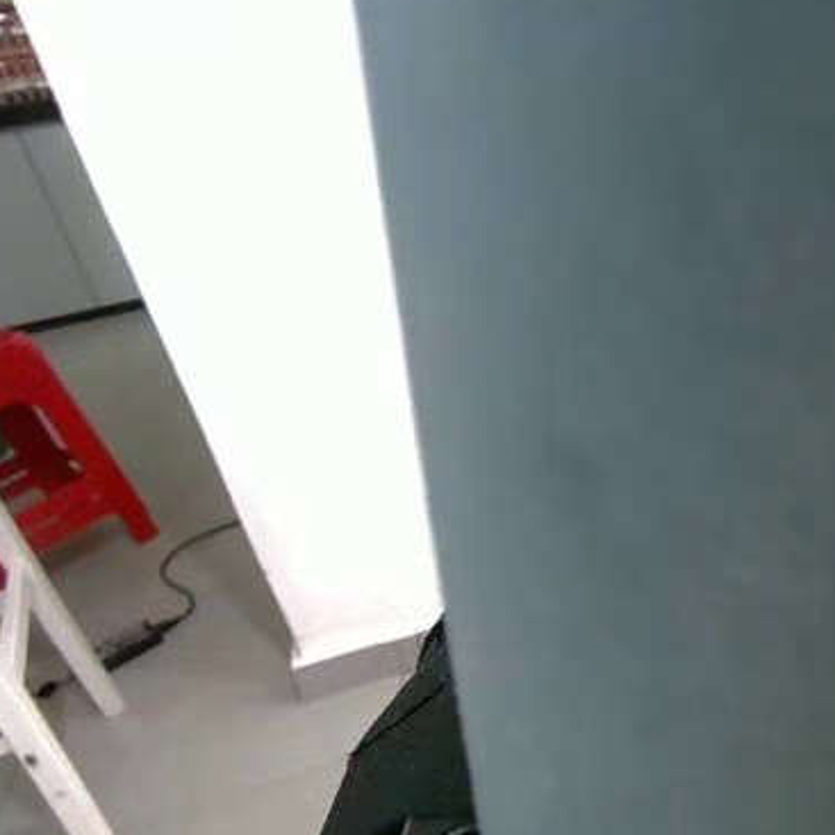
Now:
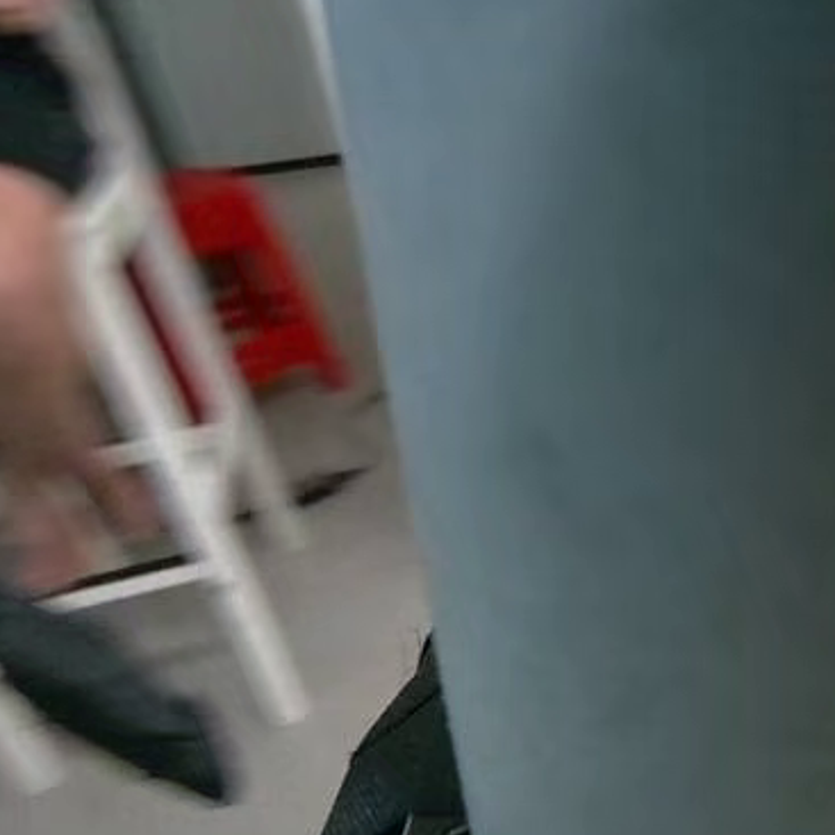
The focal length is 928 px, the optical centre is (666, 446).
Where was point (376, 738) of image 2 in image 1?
on the gripper
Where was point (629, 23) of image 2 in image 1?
out of view
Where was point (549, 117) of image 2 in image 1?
out of view
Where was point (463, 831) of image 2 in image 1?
on the gripper
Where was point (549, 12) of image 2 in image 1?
out of view
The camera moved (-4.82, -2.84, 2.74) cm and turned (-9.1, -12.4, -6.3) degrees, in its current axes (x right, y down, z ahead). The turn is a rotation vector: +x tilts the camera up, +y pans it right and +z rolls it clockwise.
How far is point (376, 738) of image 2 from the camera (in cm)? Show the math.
Match in image 1: it moves with the camera, so can't triangulate
Depth by eye ≈ 7.3 cm
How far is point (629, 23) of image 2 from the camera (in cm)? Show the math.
Match in image 1: out of view, so can't triangulate
Depth by eye ≈ 3.9 cm
